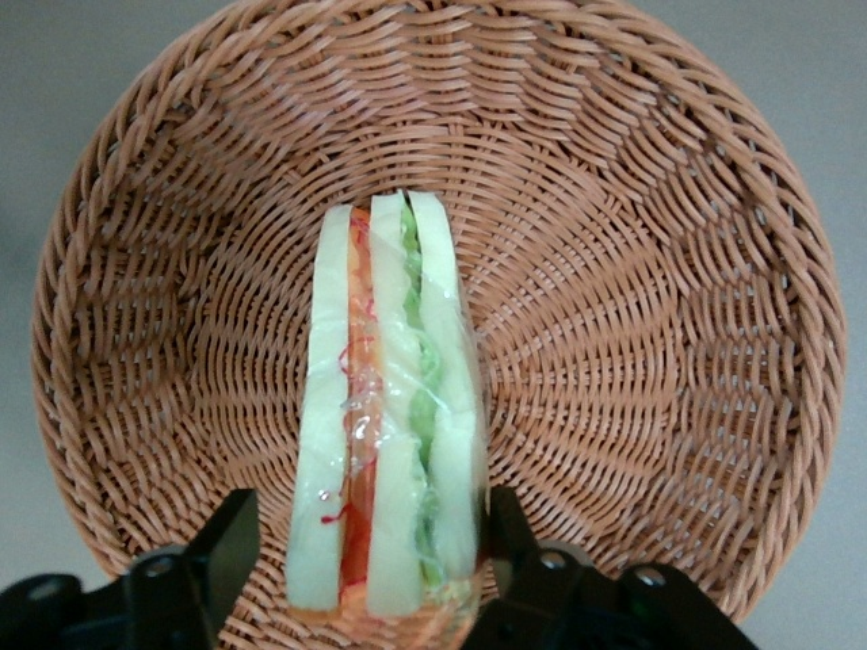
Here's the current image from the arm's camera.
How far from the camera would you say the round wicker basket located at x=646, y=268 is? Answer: 0.215 m
